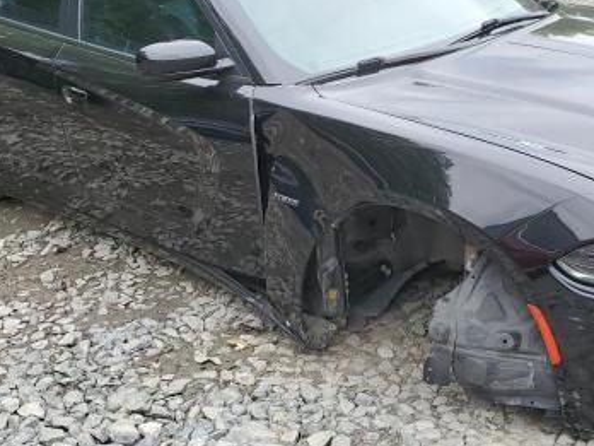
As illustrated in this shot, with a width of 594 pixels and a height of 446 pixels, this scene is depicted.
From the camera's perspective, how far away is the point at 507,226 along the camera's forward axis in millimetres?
2393

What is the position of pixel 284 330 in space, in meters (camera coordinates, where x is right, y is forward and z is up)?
(-0.04, 3.28, -0.39)

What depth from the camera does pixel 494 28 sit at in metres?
3.46

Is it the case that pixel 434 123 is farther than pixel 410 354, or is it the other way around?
pixel 410 354

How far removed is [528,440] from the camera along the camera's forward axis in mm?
2697

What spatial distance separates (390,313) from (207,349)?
2.33ft

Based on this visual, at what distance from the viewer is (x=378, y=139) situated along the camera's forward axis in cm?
269

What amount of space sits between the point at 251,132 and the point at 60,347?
1.24 metres

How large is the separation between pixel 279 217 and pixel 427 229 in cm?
51

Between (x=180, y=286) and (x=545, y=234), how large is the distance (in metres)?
2.05

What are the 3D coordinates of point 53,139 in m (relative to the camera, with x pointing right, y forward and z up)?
(-1.10, 4.17, 0.38)

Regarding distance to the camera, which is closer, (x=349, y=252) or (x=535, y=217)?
(x=535, y=217)

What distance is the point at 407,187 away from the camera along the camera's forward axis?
2.60 m

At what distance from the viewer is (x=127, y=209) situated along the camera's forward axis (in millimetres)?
3887

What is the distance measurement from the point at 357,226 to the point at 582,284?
0.85 m

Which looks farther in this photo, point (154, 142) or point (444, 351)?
point (154, 142)

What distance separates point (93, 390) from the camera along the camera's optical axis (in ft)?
10.9

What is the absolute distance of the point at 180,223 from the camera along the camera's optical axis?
362cm

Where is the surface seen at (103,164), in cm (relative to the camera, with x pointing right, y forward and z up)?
(-82, 390, 25)

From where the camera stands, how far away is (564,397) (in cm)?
248

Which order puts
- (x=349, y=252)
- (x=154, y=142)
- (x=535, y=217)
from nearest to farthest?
(x=535, y=217)
(x=349, y=252)
(x=154, y=142)

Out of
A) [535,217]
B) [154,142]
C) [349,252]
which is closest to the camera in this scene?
[535,217]

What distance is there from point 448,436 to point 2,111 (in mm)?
2823
